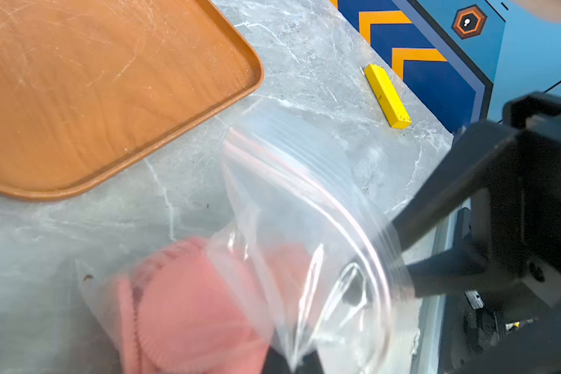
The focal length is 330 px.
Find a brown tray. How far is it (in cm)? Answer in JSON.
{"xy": [36, 27], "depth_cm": 20.9}
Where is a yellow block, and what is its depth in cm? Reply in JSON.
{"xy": [396, 114], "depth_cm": 41.3}
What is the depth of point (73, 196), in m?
0.166
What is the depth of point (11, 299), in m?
0.142
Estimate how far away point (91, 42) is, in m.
0.226
